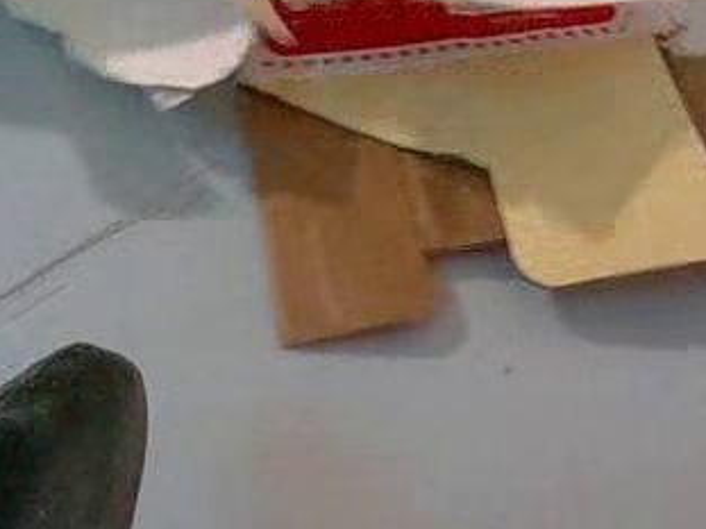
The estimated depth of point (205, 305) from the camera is 15 cm.
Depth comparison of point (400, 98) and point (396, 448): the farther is point (400, 98).
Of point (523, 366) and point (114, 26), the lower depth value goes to point (523, 366).
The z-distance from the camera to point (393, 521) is 13 cm.
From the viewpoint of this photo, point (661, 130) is 18 cm away.
